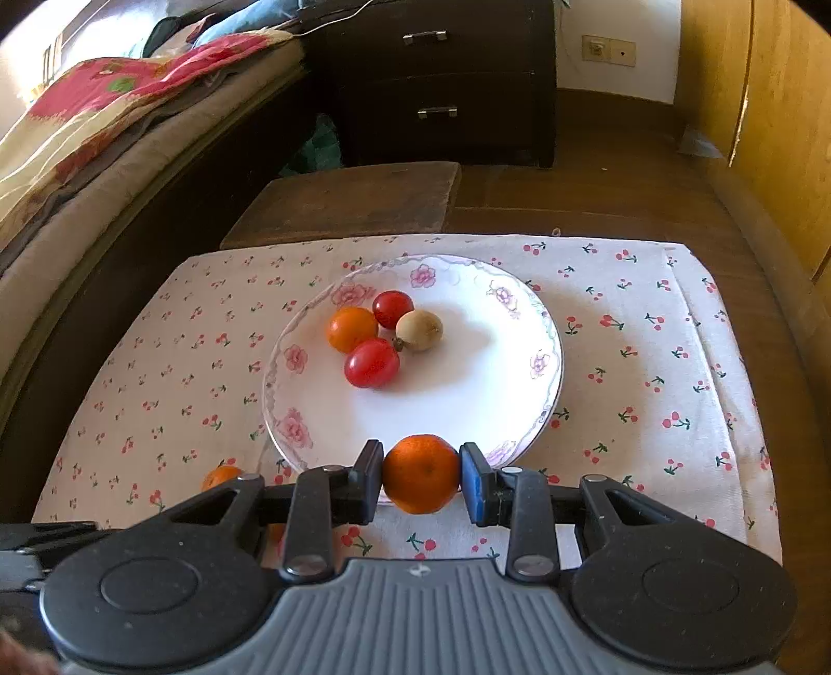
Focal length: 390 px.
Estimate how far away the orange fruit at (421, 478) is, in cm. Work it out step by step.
Actual size ≈ 2.8 cm
Edge pixels: (421, 434), (421, 513)
Size in the image = 513 - 434 = 79 px
Distance = focal length × actual size / size in the image = 390 × 2.8 / 79 = 13.8 cm
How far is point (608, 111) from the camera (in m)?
0.940
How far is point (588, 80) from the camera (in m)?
0.893
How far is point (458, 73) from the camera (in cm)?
68.6
